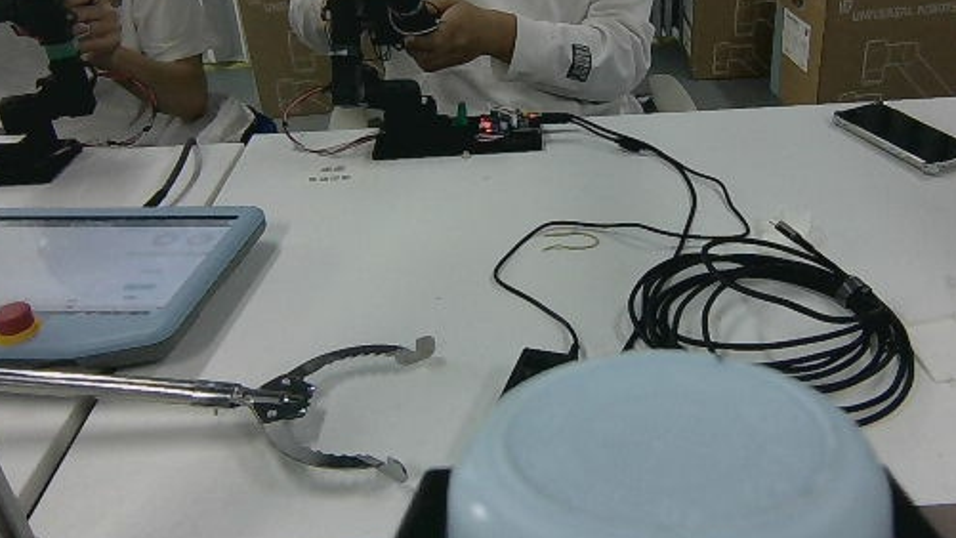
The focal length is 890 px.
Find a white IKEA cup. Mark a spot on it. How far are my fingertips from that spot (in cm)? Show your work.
Where the fingertips would meet: at (653, 508), depth ~ 16.0 cm
White IKEA cup: at (680, 498), depth ~ 10.3 cm
Forward = object depth - fingertip depth = 10.3 - 16.0 = -5.7 cm
Right of the fingertips ~ -0.1 cm
Down from the fingertips ~ -2.2 cm
Straight-line distance = sqrt(forward**2 + right**2 + down**2) = sqrt((-5.7)**2 + (-0.1)**2 + (-2.2)**2) = 6.1 cm
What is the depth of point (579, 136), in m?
1.062
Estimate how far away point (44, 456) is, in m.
0.634
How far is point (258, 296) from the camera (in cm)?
80.1
